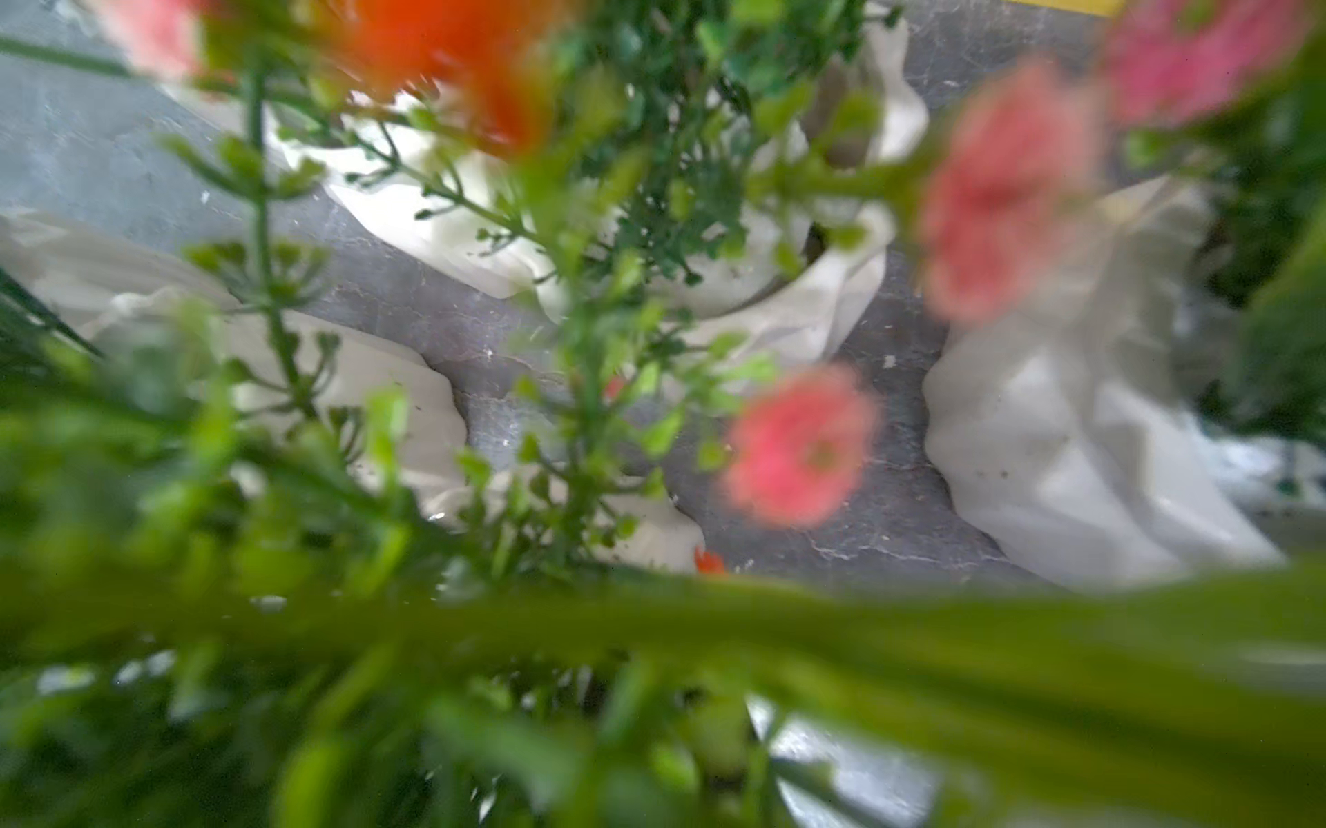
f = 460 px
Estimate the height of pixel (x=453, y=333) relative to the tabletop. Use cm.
0.0
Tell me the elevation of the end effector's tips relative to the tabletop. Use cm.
6.7
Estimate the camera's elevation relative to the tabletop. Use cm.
16.5
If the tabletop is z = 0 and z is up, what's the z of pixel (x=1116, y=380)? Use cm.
7.6
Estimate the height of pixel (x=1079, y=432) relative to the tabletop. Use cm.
6.9
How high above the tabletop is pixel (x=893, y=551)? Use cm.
0.0
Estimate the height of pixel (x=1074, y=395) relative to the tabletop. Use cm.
6.9
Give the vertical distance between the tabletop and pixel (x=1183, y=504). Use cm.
7.9
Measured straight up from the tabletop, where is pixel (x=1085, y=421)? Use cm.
7.0
